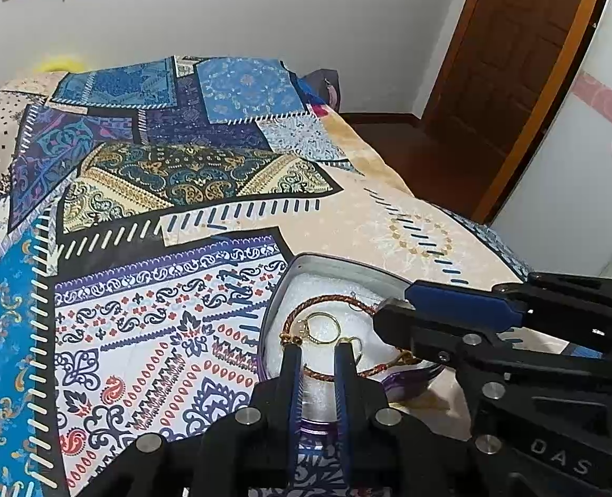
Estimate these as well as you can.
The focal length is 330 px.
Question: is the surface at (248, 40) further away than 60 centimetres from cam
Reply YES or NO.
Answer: YES

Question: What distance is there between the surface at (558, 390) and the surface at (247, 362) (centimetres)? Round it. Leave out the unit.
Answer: 15

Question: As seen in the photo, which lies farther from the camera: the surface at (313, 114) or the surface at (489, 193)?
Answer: surface at (489, 193)

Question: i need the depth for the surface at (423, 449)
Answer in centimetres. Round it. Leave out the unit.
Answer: 6

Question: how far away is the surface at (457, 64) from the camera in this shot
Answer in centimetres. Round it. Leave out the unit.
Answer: 157

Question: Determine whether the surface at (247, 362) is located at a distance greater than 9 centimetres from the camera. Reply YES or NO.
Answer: YES

